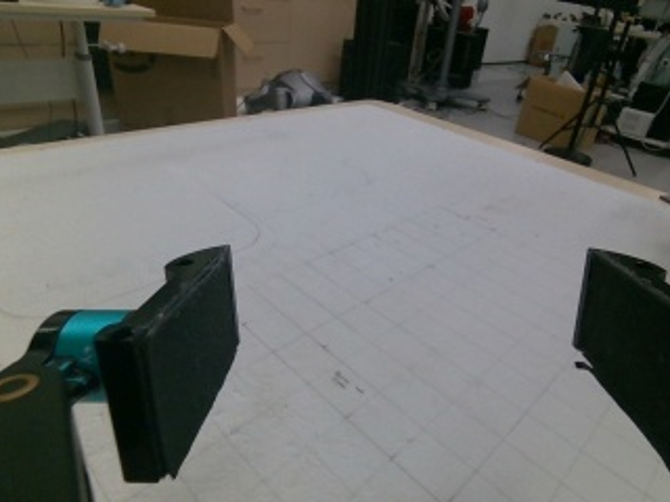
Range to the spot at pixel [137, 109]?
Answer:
It's roughly 2287 millimeters from the lens.
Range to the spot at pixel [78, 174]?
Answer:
It's roughly 354 millimeters from the lens.
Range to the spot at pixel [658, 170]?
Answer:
It's roughly 2529 millimeters from the lens.
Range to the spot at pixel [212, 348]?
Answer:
It's roughly 86 millimeters from the lens.
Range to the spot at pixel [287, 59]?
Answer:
It's roughly 2937 millimeters from the lens.
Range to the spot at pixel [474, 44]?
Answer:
It's roughly 3811 millimeters from the lens.
